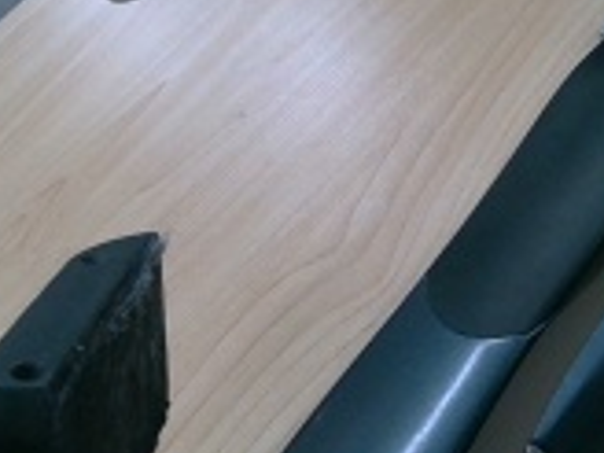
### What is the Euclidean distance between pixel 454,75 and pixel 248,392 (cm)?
approx 15.9 centimeters

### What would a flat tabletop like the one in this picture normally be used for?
It is normally used for setting things down on and working at.

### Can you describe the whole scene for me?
The view looks down at a pale surface with a wood-grain pattern. A long, dark, smoothly curved object runs along the right side, part matte and part shiny, and a black piece with a rough edge juts in at the lower left. The picture is a little blurry, and soft light reflects off the surface.

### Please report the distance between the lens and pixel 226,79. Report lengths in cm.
About 39.8 centimeters.

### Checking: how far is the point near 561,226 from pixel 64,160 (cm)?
Around 30.5 centimeters, point to point.

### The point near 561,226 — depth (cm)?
Depth: 15.5 centimeters.

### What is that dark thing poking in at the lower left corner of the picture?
It looks like a black finger of the gripper, with a small round hole in it and a rough, worn edge.

